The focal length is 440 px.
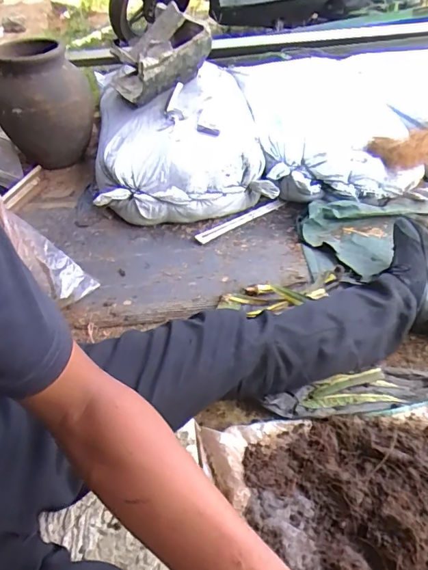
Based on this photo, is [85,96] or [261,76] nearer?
[85,96]

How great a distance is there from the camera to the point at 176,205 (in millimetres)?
1035

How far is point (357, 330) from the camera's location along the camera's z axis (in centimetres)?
74.4

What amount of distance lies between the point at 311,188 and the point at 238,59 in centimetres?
60.8

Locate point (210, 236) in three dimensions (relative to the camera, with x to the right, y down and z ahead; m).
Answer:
(-0.007, -0.114, 1.028)

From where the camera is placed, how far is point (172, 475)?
0.29m

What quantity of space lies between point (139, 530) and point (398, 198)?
101.9 centimetres

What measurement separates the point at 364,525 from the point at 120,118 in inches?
41.14

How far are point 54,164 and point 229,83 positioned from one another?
0.53m

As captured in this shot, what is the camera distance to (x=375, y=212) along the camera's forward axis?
1.05 meters

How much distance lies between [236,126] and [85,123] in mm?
395

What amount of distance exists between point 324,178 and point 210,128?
30.0 centimetres

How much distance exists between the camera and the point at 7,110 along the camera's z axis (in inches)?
44.45

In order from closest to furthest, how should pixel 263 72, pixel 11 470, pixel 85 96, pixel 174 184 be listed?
pixel 11 470, pixel 174 184, pixel 85 96, pixel 263 72

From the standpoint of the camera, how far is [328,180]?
3.509 feet

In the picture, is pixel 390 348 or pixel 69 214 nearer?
pixel 390 348

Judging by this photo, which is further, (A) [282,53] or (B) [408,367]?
(A) [282,53]

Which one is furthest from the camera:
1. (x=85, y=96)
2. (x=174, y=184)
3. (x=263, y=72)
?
(x=263, y=72)

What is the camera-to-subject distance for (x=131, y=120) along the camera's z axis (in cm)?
112.8

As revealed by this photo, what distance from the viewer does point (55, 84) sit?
1098mm

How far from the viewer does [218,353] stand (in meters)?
0.61

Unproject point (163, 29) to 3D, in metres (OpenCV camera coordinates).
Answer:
(-0.133, -0.679, 1.165)

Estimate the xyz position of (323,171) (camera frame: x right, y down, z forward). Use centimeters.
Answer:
(26.8, -27.8, 107.6)
